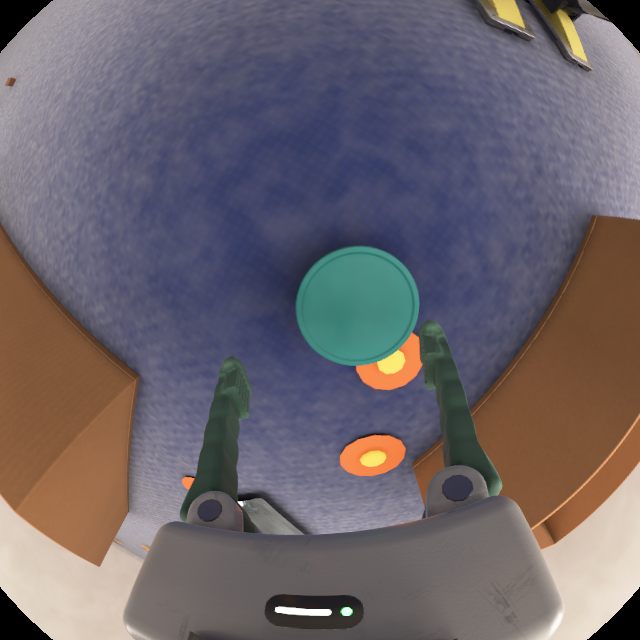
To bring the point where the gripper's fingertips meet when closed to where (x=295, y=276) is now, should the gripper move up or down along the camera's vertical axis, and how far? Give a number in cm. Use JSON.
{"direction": "up", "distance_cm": 7.6}

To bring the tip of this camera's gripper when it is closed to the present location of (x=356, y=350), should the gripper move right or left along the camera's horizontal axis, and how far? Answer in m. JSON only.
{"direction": "right", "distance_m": 0.027}

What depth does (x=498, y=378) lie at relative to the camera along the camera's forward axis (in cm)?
31.2

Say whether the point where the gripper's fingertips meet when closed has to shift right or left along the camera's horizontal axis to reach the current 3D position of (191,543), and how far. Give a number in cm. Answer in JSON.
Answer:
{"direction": "left", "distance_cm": 4.0}

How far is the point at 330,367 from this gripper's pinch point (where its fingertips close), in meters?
0.141

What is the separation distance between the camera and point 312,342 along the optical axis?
23.4 cm

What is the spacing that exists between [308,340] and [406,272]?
0.109 meters

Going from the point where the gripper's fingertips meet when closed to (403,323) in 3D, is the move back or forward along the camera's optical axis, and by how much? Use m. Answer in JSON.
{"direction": "forward", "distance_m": 0.053}

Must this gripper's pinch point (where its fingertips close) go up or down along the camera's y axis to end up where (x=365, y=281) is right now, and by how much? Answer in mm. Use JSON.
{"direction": "up", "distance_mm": 62}

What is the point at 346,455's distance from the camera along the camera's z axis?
0.359 m

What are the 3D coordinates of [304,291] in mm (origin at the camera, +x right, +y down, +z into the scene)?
(-14, -25, 219)

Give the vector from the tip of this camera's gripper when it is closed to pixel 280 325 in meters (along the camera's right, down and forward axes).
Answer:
(-0.054, -0.021, 0.120)

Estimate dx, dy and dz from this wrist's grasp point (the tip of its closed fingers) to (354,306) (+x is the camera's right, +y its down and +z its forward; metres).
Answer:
(0.023, -0.040, 0.049)

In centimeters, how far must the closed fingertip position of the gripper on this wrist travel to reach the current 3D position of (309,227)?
15.2

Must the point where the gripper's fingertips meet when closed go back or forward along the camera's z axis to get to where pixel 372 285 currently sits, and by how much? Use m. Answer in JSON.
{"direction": "forward", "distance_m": 0.042}

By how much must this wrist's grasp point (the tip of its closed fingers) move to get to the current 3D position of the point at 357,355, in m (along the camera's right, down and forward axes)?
(0.028, 0.006, 0.065)

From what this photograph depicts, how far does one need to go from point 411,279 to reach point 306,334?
108mm

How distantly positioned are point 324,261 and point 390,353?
0.108 metres

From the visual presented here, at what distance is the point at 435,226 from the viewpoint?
0.250 meters

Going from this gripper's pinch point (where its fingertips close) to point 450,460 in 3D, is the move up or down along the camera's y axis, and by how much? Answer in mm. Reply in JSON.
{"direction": "down", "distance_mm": 19}
